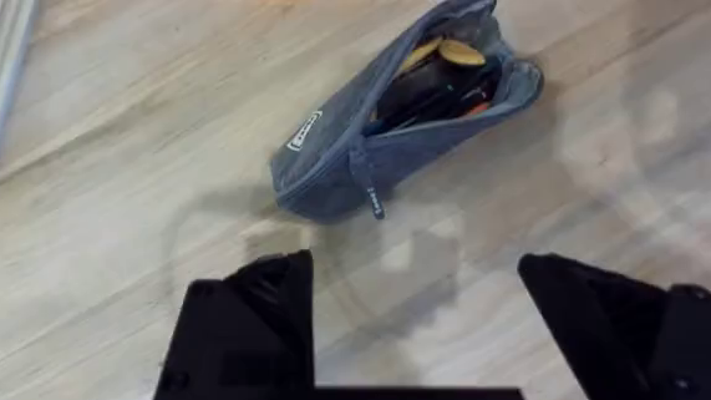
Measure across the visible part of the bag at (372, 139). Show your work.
True size ≈ 23.1 cm
Opposite edges: (284, 207), (502, 41)
Size in pixels = sqrt((502 - 284)^2 + (207 - 41)^2) = 274 px
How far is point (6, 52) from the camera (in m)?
0.39
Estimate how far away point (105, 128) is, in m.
0.40
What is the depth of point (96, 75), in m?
0.40
